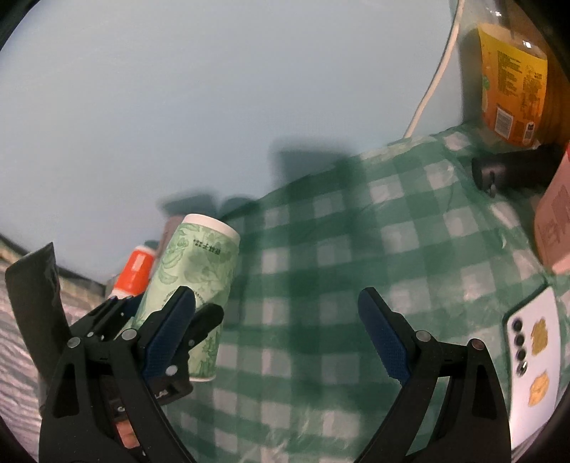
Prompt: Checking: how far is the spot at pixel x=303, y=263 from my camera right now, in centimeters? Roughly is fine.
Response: 24 cm

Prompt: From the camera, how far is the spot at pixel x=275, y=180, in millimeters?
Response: 280 mm

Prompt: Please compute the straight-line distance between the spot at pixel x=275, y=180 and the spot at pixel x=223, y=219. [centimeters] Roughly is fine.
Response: 11 cm

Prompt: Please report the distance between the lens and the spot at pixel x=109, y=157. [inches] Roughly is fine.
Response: 8 in

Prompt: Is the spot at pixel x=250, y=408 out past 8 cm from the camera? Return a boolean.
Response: true

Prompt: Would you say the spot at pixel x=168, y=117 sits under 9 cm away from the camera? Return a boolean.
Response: false

